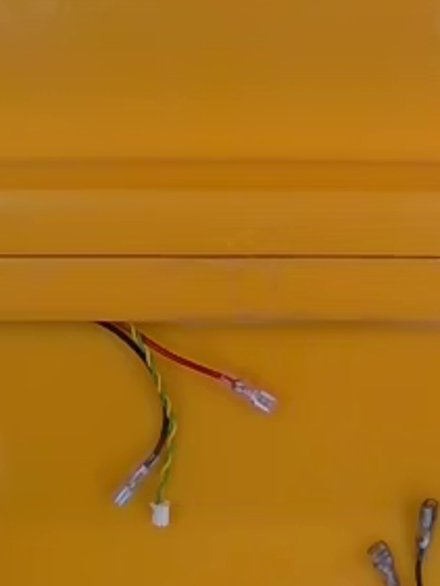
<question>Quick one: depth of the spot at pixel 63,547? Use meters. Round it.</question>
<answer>0.28</answer>
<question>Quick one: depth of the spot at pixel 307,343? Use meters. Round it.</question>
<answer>0.27</answer>
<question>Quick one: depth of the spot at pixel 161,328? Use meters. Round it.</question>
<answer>0.27</answer>
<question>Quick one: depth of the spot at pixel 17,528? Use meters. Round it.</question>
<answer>0.28</answer>
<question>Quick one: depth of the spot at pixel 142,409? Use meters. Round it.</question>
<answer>0.27</answer>
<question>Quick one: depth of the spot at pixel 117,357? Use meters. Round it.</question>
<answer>0.27</answer>
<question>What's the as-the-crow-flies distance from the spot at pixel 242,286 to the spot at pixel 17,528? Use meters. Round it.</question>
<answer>0.14</answer>
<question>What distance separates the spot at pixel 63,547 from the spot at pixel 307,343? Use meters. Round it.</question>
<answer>0.11</answer>
